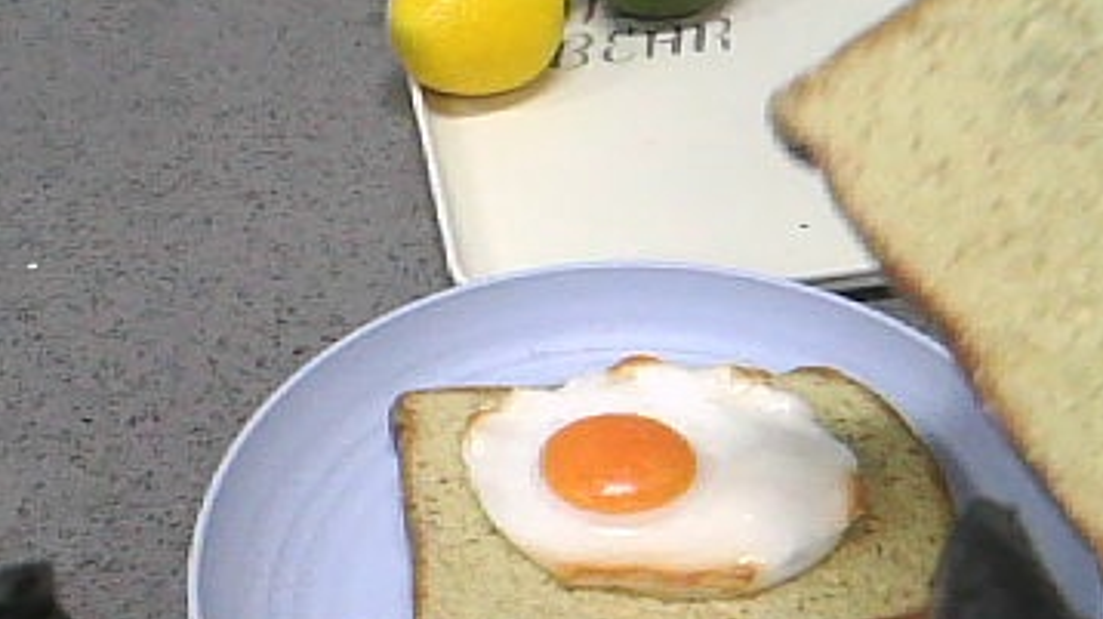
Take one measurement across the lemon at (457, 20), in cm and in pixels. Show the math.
Real span: about 6.8 cm
Endpoints: (389, 20), (562, 20)
Apparent span = 562 - 389 = 173 px
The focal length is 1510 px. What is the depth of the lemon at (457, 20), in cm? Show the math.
Distance from the camera = focal length * real span / apparent span = 1510 * 6.8 / 173 = 59.4 cm
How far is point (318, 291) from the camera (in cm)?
51.6
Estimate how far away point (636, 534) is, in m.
0.373
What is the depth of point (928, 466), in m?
0.401
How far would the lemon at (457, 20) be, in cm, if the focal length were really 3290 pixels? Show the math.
Distance from the camera = focal length * real span / apparent span = 3290 * 6.8 / 173 = 129.3 cm
